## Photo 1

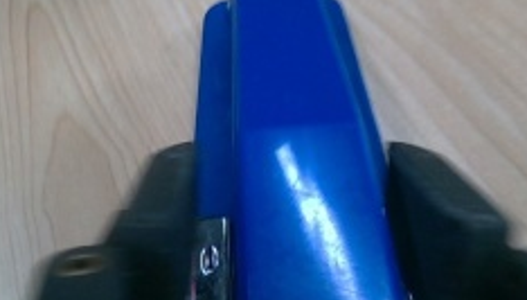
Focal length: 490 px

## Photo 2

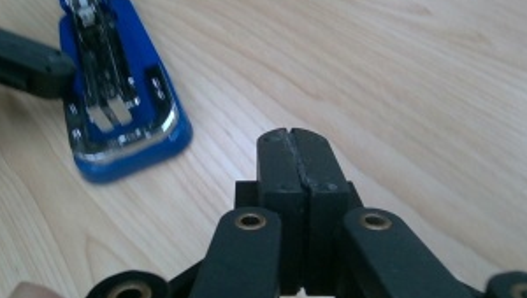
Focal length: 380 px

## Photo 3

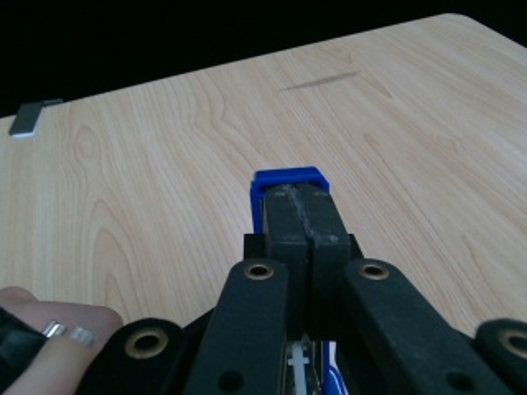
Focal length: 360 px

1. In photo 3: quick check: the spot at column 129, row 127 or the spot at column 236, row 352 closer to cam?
The spot at column 236, row 352
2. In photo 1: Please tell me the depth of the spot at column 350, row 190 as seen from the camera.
About 3.1 inches
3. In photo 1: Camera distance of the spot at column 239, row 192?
About 3.3 inches
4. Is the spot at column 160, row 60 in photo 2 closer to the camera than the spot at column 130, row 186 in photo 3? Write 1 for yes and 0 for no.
1
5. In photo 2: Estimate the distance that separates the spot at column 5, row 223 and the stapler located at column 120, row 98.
About 3.1 inches
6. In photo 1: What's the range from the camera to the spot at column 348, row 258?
About 2.9 inches
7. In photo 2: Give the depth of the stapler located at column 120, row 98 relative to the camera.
About 7.0 inches
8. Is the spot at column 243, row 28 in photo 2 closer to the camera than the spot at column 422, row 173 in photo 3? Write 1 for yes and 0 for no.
1
